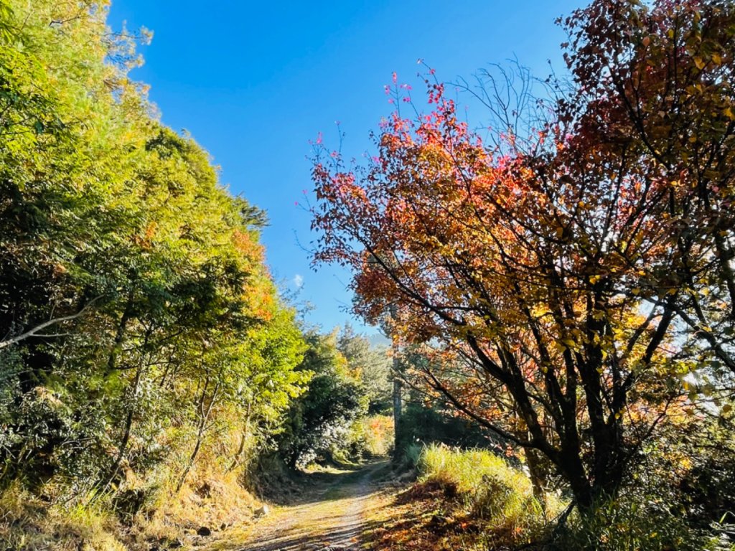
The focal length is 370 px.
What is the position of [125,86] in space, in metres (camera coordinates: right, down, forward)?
(-7.43, -5.82, 11.30)

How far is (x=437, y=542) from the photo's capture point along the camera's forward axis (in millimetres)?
6012

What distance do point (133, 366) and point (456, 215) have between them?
703cm

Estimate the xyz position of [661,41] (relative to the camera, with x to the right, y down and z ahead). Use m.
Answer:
(2.17, -1.73, 2.72)

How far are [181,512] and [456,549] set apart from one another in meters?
6.61

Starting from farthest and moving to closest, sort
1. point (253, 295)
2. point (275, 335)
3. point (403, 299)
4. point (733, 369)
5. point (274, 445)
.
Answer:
point (274, 445) → point (275, 335) → point (253, 295) → point (403, 299) → point (733, 369)

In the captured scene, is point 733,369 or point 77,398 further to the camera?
point 77,398

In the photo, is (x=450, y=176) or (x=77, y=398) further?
(x=77, y=398)

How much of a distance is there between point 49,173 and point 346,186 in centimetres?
451

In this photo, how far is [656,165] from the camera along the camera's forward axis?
331 centimetres

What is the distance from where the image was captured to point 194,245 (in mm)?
8859

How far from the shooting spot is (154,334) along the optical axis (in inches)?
323

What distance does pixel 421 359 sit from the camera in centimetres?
1016

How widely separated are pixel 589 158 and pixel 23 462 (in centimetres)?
944

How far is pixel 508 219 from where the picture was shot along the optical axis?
4.13 meters

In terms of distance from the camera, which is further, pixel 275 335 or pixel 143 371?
pixel 275 335

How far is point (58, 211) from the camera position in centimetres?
543

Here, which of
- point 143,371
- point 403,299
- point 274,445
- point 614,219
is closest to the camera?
point 614,219

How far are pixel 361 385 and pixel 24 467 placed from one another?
17.8 meters

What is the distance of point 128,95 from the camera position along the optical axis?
1187cm

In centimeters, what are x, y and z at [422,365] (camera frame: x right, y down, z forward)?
(125, 205, 836)

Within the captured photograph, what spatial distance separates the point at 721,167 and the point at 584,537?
3.68 metres

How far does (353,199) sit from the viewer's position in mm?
5461
